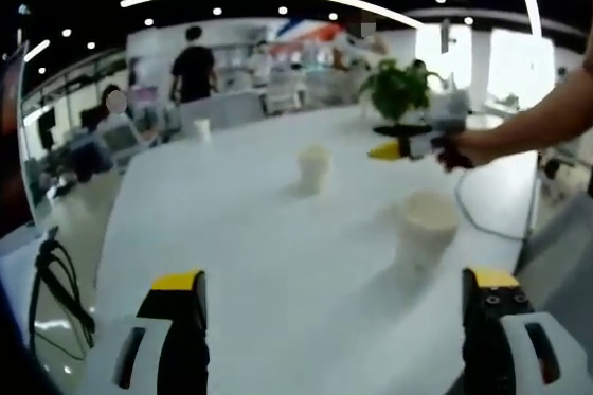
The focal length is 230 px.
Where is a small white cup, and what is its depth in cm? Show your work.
Pixel: (316, 157)
Edge pixels: (300, 168), (328, 168)
Apparent size = 328 - 300 = 28 px
Real size ≈ 6.5 cm
Depth = focal length · real size / apparent size = 230 · 6.5 / 28 = 53.4 cm
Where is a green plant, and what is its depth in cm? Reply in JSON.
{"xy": [400, 90], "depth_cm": 81.4}
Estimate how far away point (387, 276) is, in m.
0.29
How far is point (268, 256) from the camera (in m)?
0.33
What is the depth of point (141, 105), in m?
2.30
